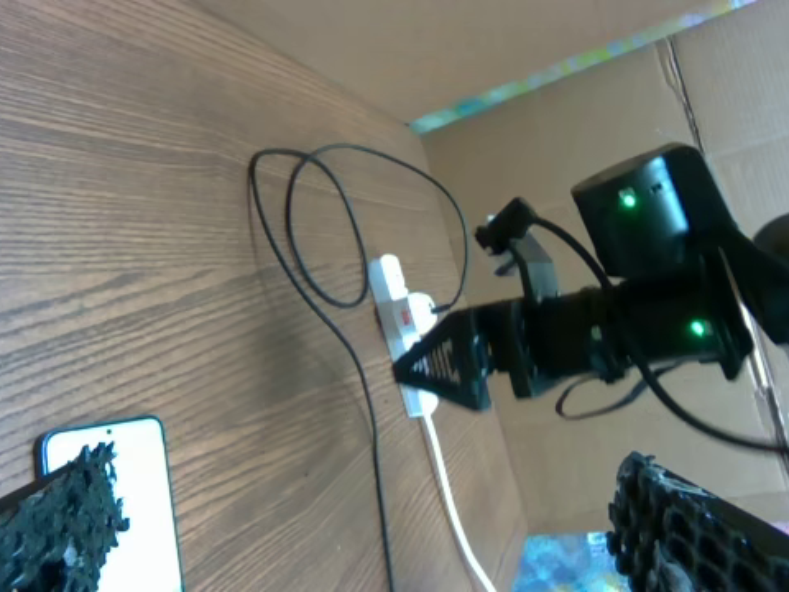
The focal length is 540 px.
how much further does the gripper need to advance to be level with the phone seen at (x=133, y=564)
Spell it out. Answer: thirteen centimetres
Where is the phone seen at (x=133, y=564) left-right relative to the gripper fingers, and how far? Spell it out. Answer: left: thirteen centimetres
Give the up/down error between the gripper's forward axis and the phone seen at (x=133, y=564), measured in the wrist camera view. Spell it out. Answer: down: nineteen centimetres
